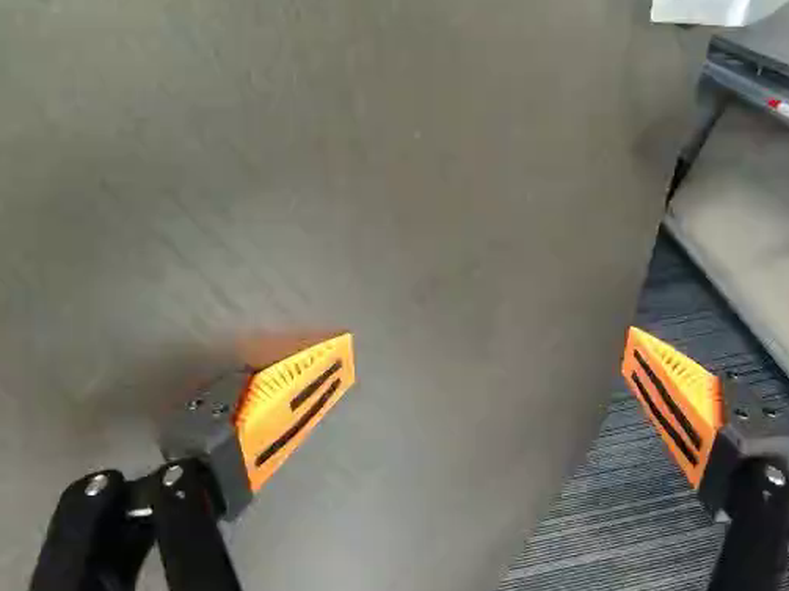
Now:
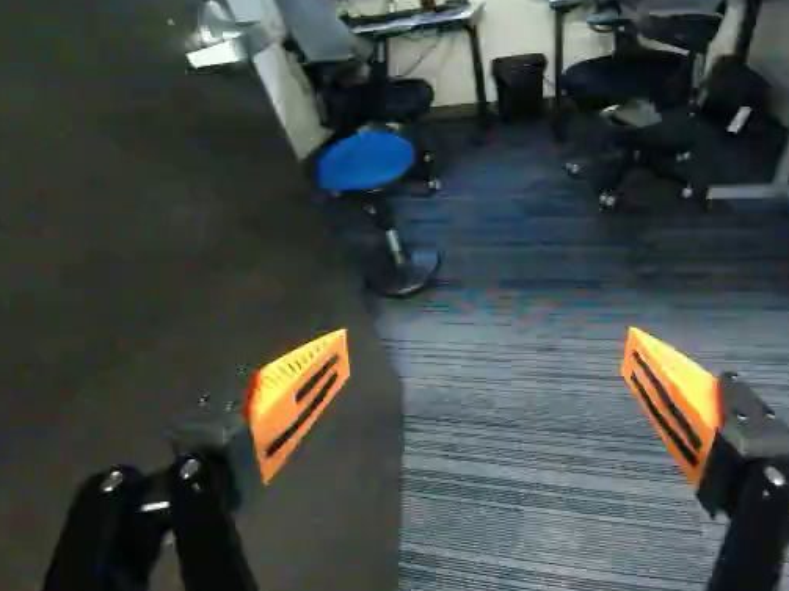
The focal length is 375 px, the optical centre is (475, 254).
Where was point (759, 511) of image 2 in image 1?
on the gripper
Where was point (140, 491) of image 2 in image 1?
on the gripper
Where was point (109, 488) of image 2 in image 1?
on the gripper
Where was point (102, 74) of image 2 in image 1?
out of view
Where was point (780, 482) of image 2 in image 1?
on the gripper
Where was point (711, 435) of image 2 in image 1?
on the gripper
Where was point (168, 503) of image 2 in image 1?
on the gripper
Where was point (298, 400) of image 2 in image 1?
on the gripper
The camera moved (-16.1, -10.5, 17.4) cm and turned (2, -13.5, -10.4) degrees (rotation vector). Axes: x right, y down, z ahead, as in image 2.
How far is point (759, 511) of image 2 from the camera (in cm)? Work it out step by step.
In image 1: it moves with the camera, so can't triangulate
Estimated depth ≈ 9.4 cm
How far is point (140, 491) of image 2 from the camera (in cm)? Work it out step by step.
In image 1: it moves with the camera, so can't triangulate
Estimated depth ≈ 10.2 cm
